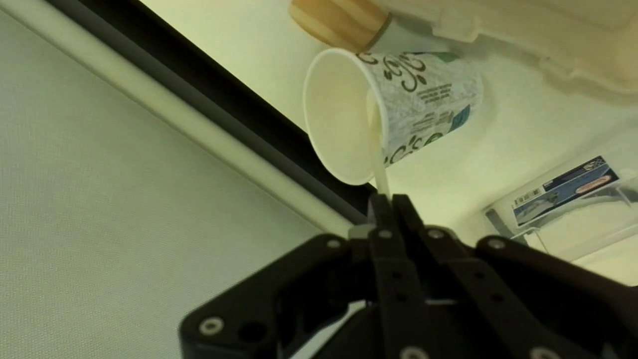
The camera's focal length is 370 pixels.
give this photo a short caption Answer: robot gripper reaching a paper cup
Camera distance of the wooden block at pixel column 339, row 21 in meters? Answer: 0.287
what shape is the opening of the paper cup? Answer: the cup's opening is round.
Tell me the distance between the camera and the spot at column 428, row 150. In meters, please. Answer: 0.357
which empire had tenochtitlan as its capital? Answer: the aztec empire
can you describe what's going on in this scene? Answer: a black gripper is at a patterned paper cup lying on its side on a pale surface, with a thin light stick-like thing between them. a wooden object sits next to the cup, and there's a clear plastic container with a blue label off to the right. a dark strip and a pale rail cut diagonally across the view, with a plain grayish-green area on the left.
